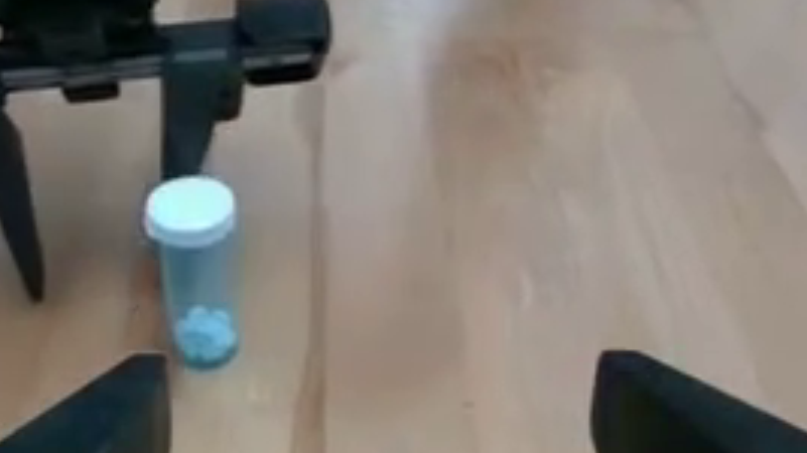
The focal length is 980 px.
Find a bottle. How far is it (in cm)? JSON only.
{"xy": [194, 267], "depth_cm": 29.6}
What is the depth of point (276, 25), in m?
0.356
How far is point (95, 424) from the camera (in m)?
0.085
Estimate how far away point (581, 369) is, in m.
0.319
